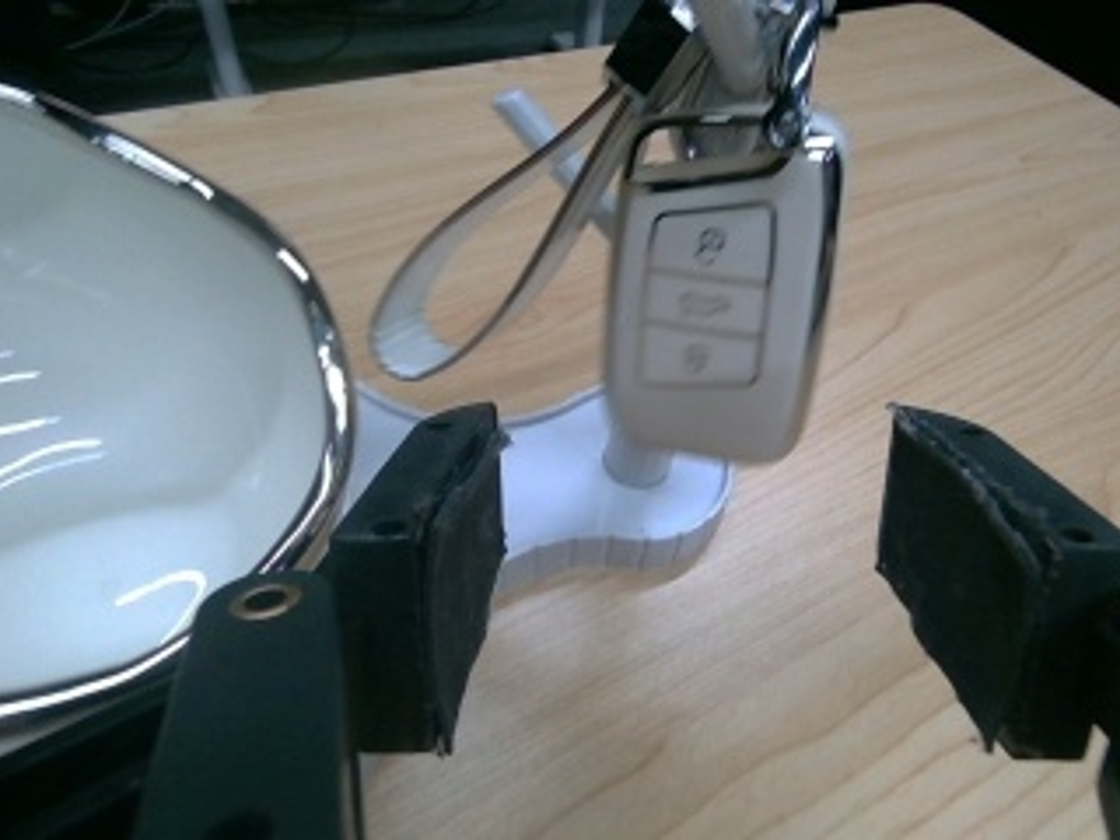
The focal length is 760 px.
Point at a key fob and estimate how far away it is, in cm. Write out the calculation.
Position in the image: (726, 239)
Opposite edges: (614, 280), (823, 301)
Size in the image = sqrt((823 - 614)^2 + (301 - 280)^2) = 210 px
Actual size ≈ 3.8 cm
Distance = focal length * actual size / size in the image = 760 * 3.8 / 210 = 13.8 cm
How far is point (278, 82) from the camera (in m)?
1.51
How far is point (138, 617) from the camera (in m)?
0.17
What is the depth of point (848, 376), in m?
0.28
